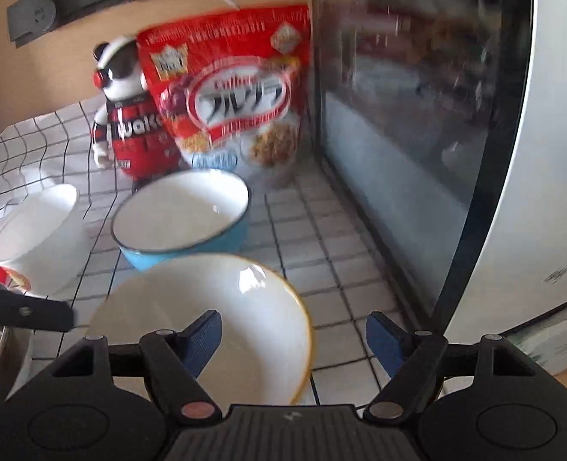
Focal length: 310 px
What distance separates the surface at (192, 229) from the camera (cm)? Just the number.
33.3
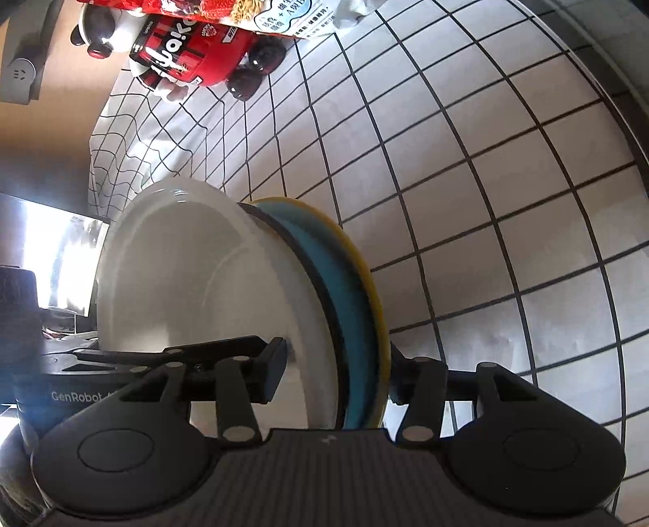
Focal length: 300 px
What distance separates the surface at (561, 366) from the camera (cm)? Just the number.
10.9
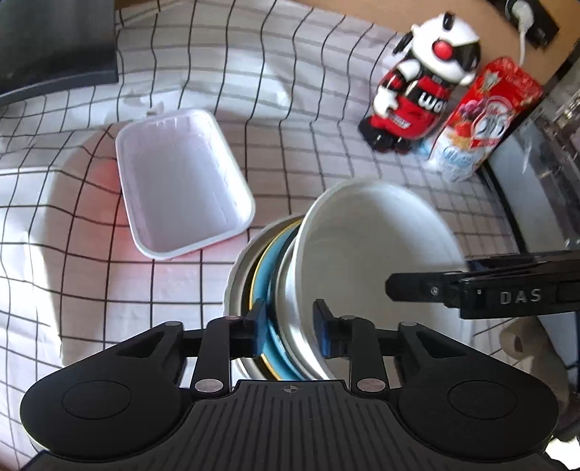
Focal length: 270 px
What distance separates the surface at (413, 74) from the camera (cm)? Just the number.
27.5
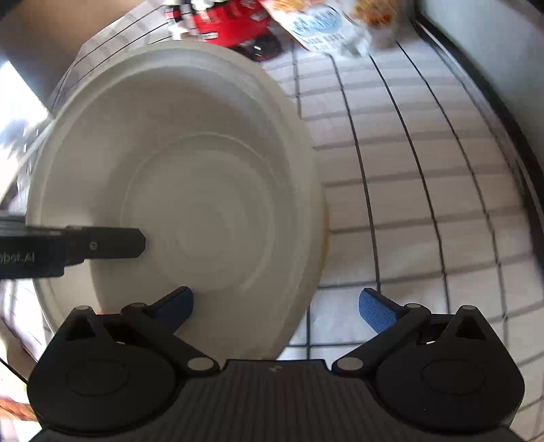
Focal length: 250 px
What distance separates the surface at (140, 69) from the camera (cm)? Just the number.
9.1
